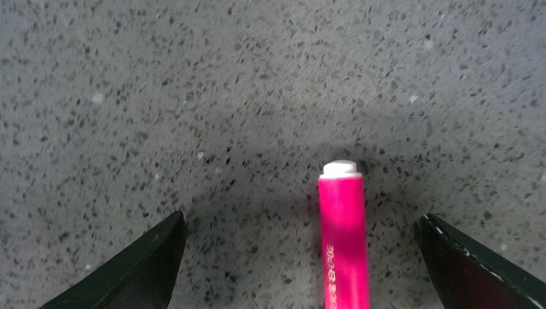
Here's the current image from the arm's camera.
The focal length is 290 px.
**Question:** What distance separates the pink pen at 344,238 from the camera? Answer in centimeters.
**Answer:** It's about 8.9cm away.

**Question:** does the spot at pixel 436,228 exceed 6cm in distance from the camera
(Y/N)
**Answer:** Y

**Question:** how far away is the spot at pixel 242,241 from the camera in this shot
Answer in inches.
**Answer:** It's 4.1in away.

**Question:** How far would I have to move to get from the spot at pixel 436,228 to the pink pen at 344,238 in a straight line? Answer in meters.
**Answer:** ~0.028m

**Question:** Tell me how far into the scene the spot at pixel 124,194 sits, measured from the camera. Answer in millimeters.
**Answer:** The camera is 104mm from the spot at pixel 124,194.

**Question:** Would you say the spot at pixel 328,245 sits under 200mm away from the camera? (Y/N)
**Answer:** Y

